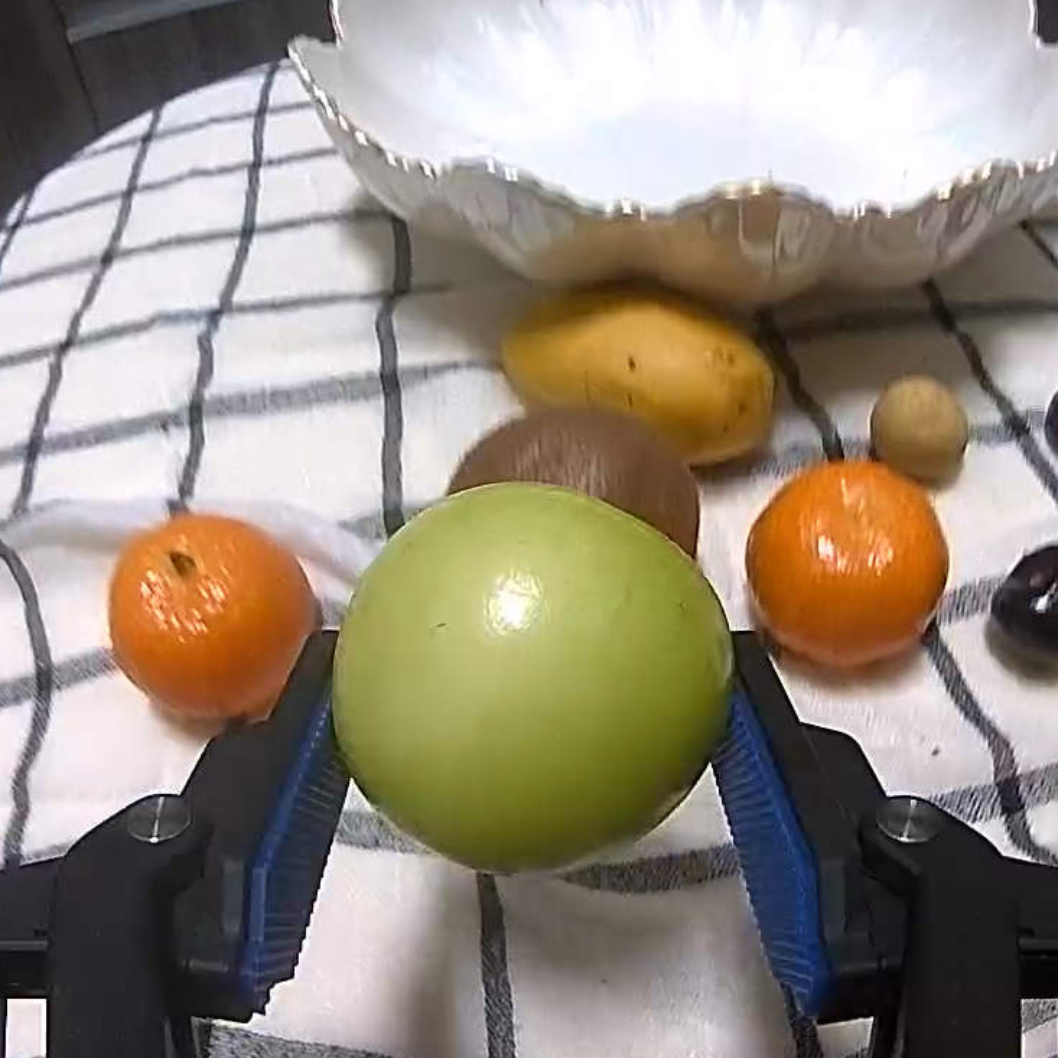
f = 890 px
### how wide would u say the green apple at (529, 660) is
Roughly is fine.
44 mm

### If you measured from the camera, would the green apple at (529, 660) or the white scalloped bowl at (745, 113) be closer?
the green apple

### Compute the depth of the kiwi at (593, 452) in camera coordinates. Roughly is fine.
180 mm

